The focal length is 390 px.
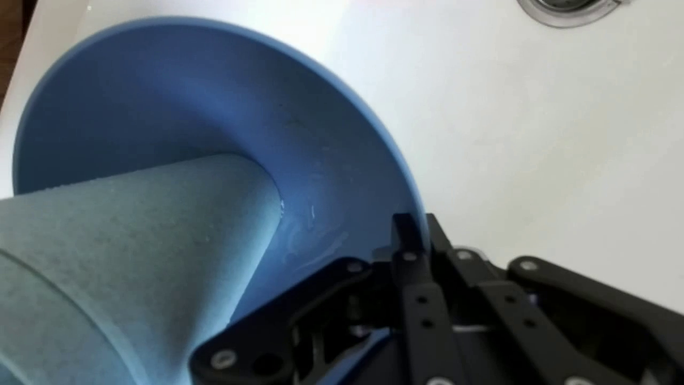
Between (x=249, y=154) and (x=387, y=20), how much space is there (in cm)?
25.9

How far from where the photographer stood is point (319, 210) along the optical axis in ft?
0.682

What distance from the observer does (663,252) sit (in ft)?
1.348

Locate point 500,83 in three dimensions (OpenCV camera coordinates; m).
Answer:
(0.159, -0.114, 0.402)

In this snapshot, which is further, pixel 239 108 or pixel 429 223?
pixel 239 108

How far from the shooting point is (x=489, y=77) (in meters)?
0.402

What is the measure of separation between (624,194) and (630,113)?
8.3cm

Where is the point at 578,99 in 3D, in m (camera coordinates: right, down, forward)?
(0.234, -0.096, 0.394)

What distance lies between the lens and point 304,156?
0.204 metres

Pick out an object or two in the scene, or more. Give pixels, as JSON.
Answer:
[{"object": "blue bowl", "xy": [320, 128]}]

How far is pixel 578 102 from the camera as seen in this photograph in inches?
15.55

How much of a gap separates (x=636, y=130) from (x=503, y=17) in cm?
17.3

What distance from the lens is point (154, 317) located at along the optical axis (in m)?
0.097

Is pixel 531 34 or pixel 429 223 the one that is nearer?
pixel 429 223

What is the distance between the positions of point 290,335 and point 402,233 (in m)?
0.068

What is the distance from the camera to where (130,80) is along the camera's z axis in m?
0.169

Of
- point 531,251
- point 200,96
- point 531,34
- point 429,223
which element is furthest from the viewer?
point 531,251

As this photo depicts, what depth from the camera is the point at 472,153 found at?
0.419 metres
